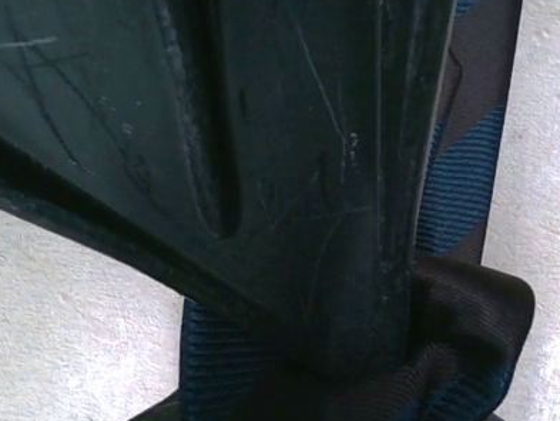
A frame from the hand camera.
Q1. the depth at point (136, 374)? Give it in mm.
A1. 159 mm.

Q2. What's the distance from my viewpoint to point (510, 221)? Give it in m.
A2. 0.144 m.

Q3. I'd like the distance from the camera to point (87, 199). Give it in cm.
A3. 6.9 cm.

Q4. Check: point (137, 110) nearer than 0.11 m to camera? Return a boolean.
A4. True

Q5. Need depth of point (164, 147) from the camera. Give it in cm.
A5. 6.6 cm.

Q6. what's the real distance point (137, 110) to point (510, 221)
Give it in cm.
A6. 10.8 cm.

